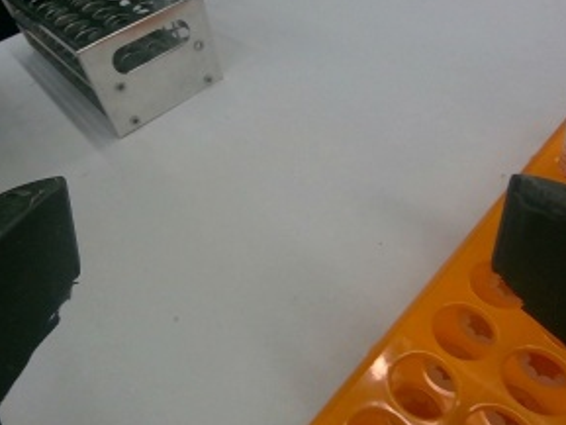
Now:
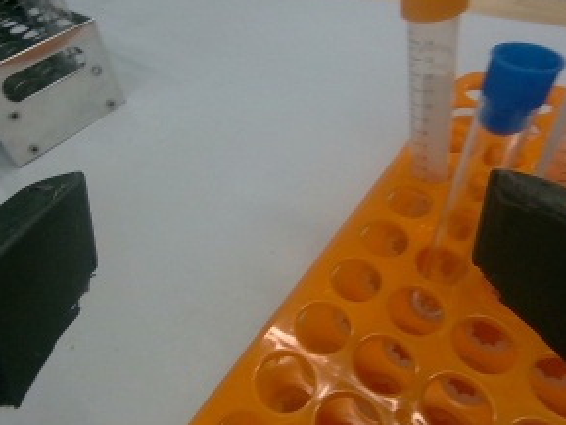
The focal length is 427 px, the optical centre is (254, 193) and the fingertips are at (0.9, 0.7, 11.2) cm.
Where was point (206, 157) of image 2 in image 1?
[308, 140]
